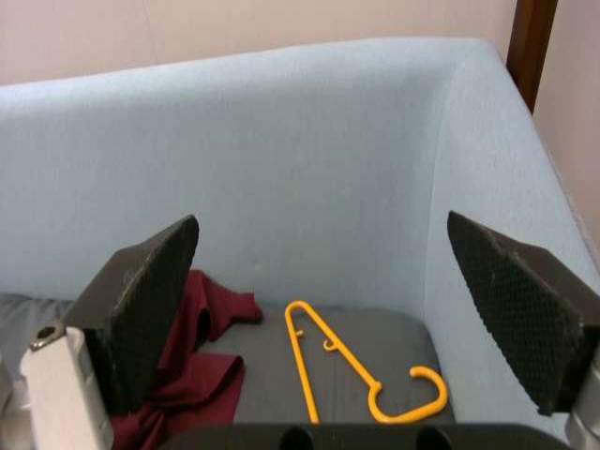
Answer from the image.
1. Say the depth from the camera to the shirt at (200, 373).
approximately 0.465 m
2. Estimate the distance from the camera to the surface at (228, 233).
approximately 0.551 m
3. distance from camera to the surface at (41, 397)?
approximately 0.059 m
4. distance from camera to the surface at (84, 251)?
approximately 0.629 m
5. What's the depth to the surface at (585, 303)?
approximately 0.069 m
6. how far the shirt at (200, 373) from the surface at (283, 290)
approximately 0.183 m
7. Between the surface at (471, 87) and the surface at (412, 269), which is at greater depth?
the surface at (412, 269)
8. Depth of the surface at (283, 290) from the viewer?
approximately 0.574 m
